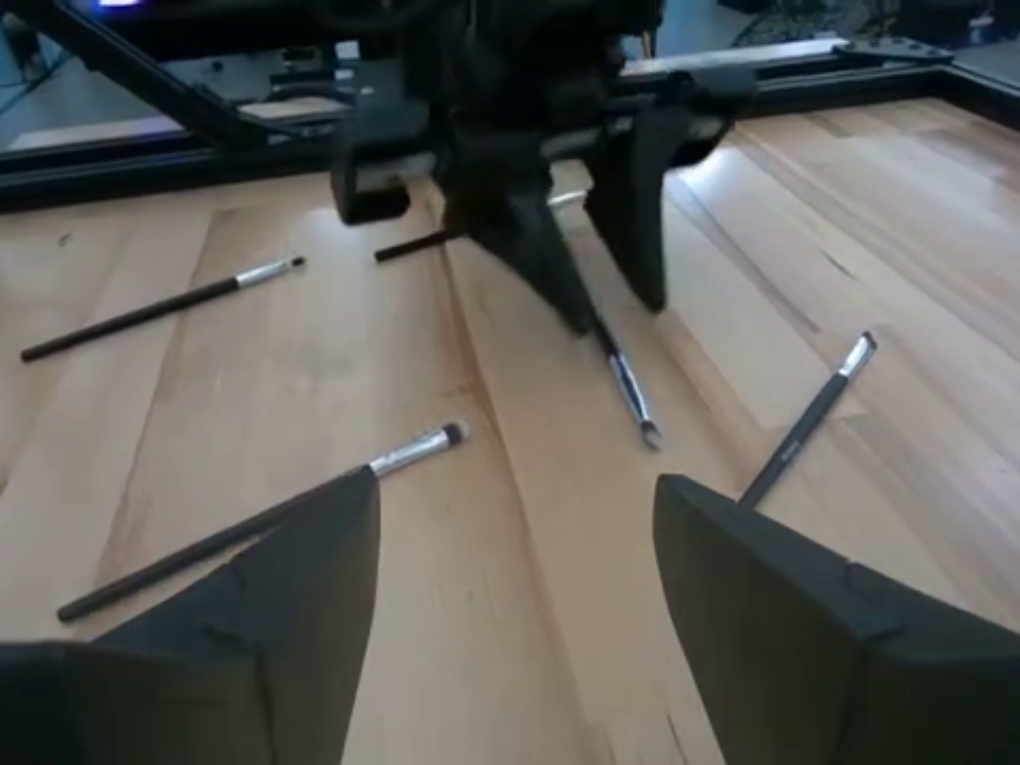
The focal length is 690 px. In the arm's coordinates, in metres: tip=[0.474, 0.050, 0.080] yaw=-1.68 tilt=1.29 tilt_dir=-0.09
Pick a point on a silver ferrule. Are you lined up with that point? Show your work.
Silver ferrule: pixel (432, 443)
Going straight down, the gripper lands: below the picture
Offset right in the picture ≈ -0.027 m
Offset up in the picture ≈ 0.114 m
Picture right, in the arm's axes = (cos(yaw), sin(yaw)) = (cos(-1.68), sin(-1.68)) = (-0.109, -0.994)
Picture up, in the arm's axes = (-sin(yaw), cos(yaw)) = (0.994, -0.109)
Move = offset right · picture right + offset up · picture up = -0.027 · (-0.109, -0.994) + 0.114 · (0.994, -0.109) = (0.116, 0.014) m
Target = tip + move = (0.474, 0.050) + (0.116, 0.014) = (0.590, 0.064) m
Length of the move = √(0.116² + 0.014²) = 0.117 m
Lined up (within 0.02 m)? 0.117 ≥ 0.02, so no
